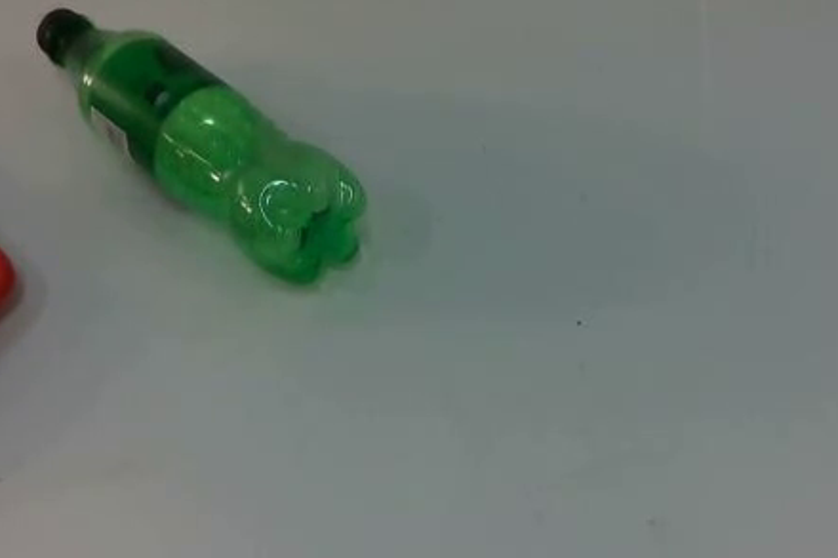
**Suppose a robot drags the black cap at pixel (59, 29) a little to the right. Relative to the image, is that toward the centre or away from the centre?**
toward the centre

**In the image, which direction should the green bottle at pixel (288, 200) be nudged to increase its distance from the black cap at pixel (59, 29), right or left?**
right

